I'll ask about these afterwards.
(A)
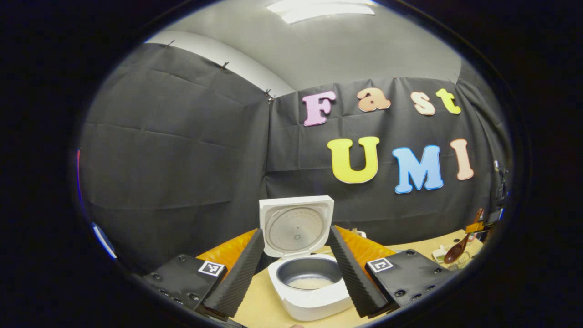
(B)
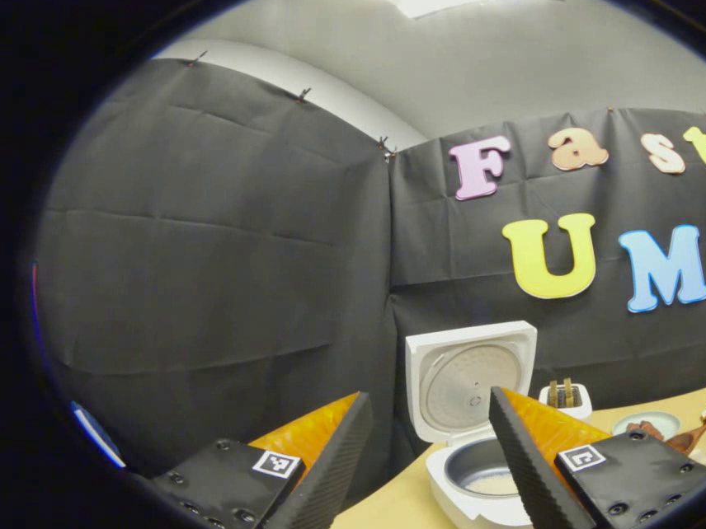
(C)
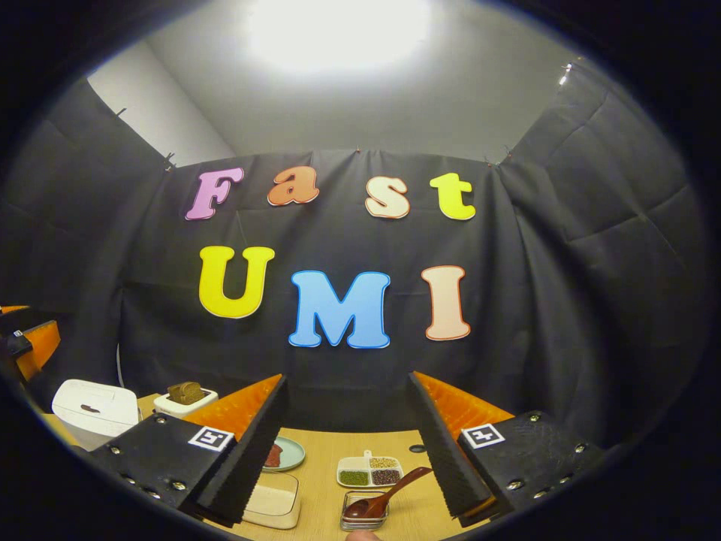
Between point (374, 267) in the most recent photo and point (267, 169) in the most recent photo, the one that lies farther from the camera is point (267, 169) in the most recent photo.
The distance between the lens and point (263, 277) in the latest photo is 82.4 cm.
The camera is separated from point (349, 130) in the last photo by 203.1 cm.
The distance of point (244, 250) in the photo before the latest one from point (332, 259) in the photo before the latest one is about 36.0 cm.
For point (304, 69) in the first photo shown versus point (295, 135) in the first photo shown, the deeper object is point (304, 69) in the first photo shown.
